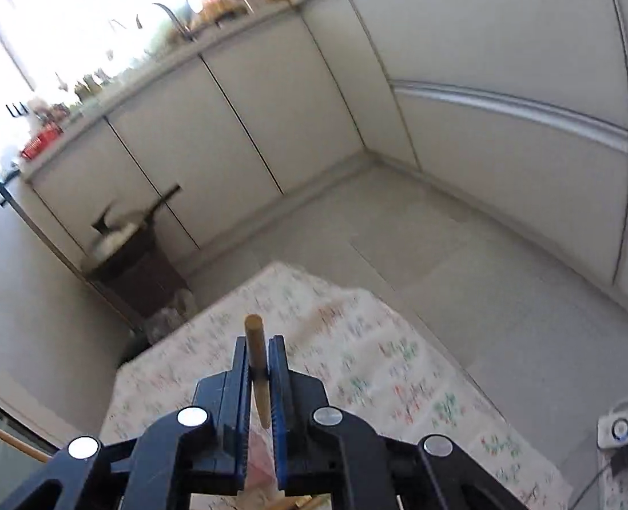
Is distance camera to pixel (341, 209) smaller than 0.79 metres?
No.
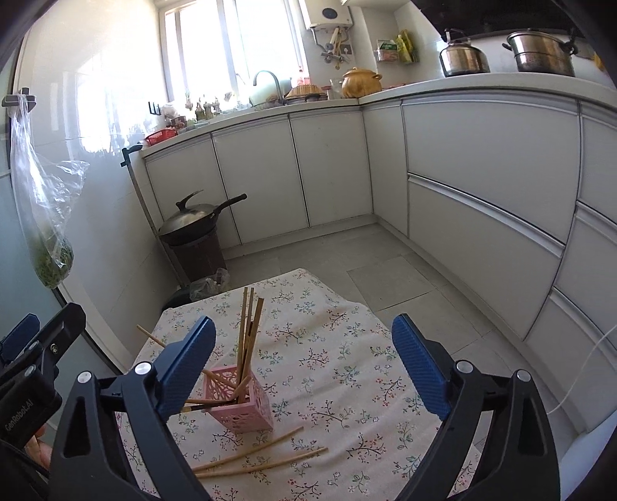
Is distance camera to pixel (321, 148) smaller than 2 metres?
Yes.
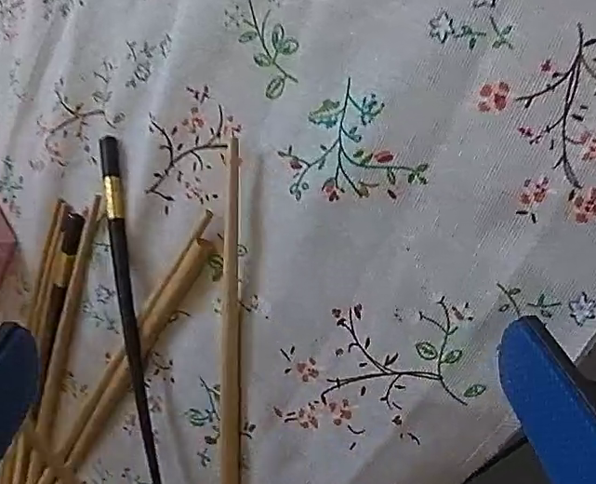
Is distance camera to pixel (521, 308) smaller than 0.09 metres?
No.
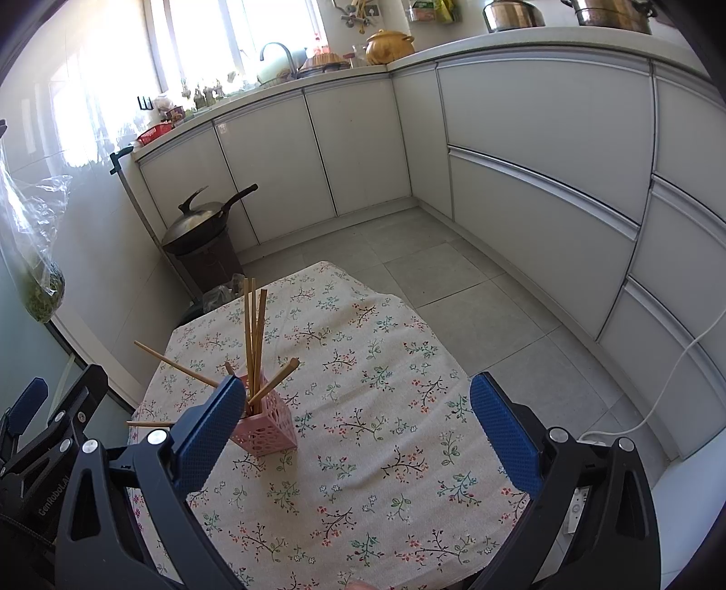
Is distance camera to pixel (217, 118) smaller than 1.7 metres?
Yes.
